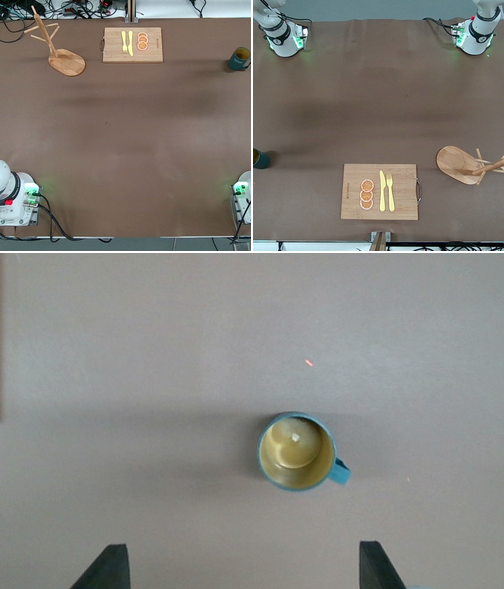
> What lateral correction lines the TCP up with the cup at (x=295, y=452), in centimetres?
Right 4.5 centimeters.
> In gripper-forward terms, how far away is the cup at (x=295, y=452) from the tips, in centimetres?
32.1 centimeters.
